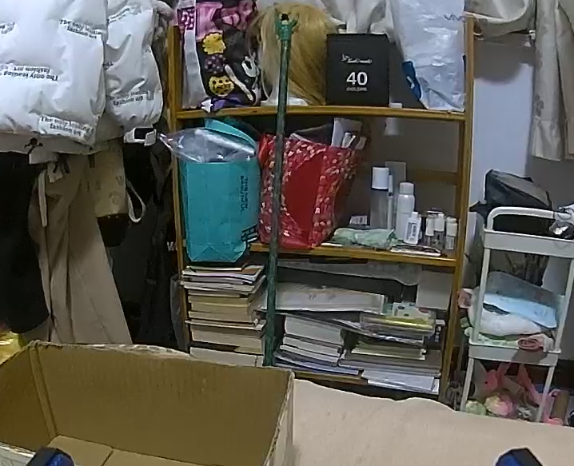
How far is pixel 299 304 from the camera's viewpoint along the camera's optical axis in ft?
3.960

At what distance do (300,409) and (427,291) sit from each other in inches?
29.07

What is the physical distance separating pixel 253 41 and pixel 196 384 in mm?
979

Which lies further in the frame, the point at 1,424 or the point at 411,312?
the point at 411,312

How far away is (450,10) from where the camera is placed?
99.3 cm

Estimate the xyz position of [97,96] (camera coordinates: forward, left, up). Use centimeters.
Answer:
(95.1, 38.8, 29.5)

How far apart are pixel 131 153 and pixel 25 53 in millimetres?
486

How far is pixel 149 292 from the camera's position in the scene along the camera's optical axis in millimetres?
1305

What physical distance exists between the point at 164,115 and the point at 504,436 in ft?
3.317

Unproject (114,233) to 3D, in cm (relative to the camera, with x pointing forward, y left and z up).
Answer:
(125.4, 45.4, 0.9)

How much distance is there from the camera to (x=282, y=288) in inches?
48.37

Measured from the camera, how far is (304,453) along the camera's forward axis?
44.1cm

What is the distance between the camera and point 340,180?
3.757 ft

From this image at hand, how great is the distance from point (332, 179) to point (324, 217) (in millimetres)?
91

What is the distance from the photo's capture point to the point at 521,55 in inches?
45.73

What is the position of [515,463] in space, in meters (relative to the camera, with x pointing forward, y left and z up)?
(0.089, -0.049, -0.047)

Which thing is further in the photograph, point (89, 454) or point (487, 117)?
point (487, 117)

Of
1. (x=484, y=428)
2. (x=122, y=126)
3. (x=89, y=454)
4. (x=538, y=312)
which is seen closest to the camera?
(x=89, y=454)

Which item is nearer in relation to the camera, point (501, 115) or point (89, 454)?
point (89, 454)

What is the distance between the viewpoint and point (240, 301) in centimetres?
121.4

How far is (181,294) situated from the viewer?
1262 millimetres

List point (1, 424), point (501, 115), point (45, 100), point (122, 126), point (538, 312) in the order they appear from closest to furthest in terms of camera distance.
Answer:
point (1, 424)
point (45, 100)
point (538, 312)
point (122, 126)
point (501, 115)

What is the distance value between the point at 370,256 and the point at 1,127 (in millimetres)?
835
